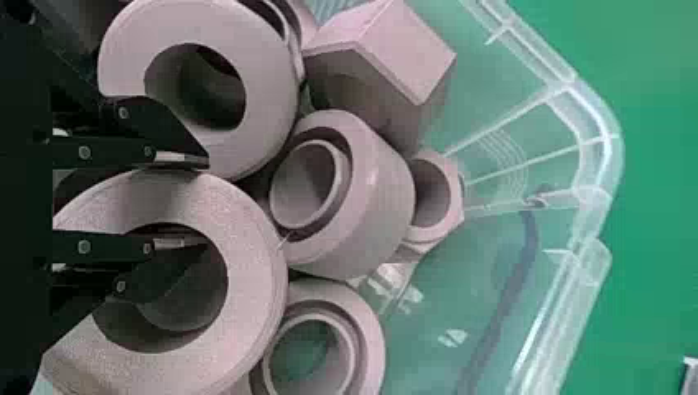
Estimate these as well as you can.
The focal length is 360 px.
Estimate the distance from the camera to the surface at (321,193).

Roughly 23.0 cm

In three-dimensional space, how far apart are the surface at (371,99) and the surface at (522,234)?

Roughly 12.3 cm

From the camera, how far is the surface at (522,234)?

Roughly 21.5 cm

